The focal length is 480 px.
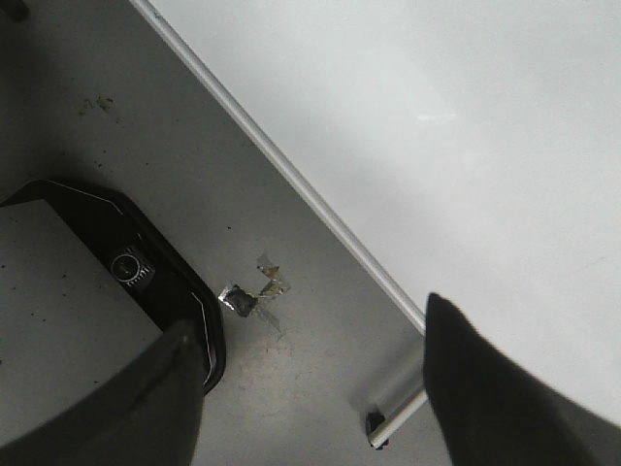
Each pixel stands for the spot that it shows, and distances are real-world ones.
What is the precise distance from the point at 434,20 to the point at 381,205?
0.140 meters

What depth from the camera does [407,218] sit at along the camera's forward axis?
0.357m

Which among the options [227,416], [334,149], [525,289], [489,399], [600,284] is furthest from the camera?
[227,416]

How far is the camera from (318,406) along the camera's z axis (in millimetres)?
1055

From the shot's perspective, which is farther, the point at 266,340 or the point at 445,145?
the point at 266,340

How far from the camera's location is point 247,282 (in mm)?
1070

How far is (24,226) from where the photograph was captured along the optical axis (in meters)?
0.738

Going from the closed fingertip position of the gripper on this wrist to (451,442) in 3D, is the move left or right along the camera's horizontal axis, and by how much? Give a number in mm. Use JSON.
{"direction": "right", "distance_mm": 27}

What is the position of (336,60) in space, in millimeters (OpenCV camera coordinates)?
(19, -108, 322)

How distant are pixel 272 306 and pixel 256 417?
23.8cm

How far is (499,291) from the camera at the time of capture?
1.117ft

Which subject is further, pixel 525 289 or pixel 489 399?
pixel 525 289

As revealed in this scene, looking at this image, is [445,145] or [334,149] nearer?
[445,145]

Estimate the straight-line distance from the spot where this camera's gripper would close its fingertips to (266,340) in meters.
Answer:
0.977

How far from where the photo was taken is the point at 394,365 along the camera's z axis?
1081 mm

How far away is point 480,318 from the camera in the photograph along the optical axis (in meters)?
0.365

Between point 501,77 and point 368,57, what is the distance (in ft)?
0.274

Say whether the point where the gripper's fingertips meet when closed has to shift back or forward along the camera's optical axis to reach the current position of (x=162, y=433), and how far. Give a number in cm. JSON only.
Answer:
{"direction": "back", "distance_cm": 3.0}

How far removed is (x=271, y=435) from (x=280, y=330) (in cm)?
22.1

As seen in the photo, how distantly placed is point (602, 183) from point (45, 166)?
42.41 inches

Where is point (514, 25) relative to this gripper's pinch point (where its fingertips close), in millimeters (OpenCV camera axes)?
(102, -131, 128)

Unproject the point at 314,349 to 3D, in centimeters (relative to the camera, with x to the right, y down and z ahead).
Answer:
(1.6, 28.6, 106.8)

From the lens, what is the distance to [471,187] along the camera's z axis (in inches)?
12.20

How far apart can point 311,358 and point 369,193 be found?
77.2cm

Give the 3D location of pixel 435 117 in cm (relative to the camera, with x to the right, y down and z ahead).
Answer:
(7.9, -6.5, 29.8)

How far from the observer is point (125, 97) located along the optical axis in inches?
42.79

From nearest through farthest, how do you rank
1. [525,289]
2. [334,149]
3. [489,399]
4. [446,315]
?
[489,399] < [446,315] < [525,289] < [334,149]
